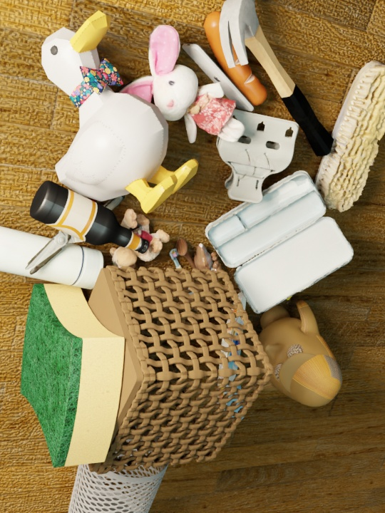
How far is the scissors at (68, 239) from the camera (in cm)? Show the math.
Edge pixels: (24, 269), (120, 196)
Actual span across the view ≈ 18.2 cm
Span in pixels = √((120 - 24)² + (269 - 196)²) = 121 px
Focal length ≈ 650 px
Distance from the camera = focal length · actual span / span in pixels = 650 · 18.2 / 121 = 97.8 cm
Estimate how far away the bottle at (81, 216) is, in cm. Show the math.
Edge pixels: (33, 198), (147, 248)
Actual span across the view ≈ 18.2 cm
Span in pixels = √((147 - 33)² + (248 - 198)²) = 124 px
Distance from the camera = focal length · actual span / span in pixels = 650 · 18.2 / 124 = 95.4 cm
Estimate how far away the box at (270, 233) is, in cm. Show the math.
Edge pixels: (223, 262), (323, 201)
Actual span across the view ≈ 20.4 cm
Span in pixels = √((323 - 223)² + (262 - 201)²) = 117 px
Distance from the camera = focal length · actual span / span in pixels = 650 · 20.4 / 117 = 113.3 cm
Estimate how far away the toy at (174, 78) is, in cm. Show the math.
Edge pixels: (148, 60), (244, 130)
Actual span across the view ≈ 17.6 cm
Span in pixels = √((244 - 148)² + (130 - 60)²) = 119 px
Distance from the camera = focal length · actual span / span in pixels = 650 · 17.6 / 119 = 96.1 cm
